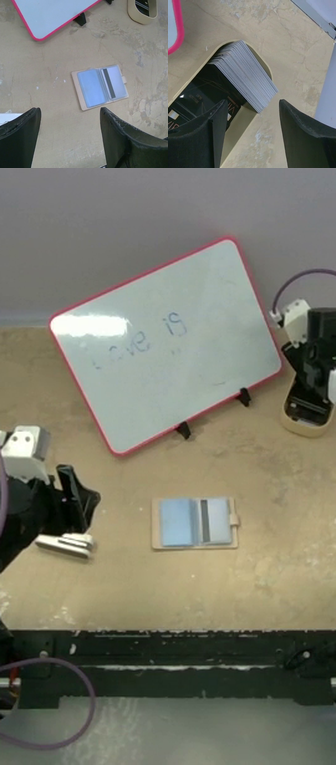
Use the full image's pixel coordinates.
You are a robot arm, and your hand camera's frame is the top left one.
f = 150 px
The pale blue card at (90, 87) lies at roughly 40.0 centimetres from the camera.
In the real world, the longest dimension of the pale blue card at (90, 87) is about 9.7 centimetres.
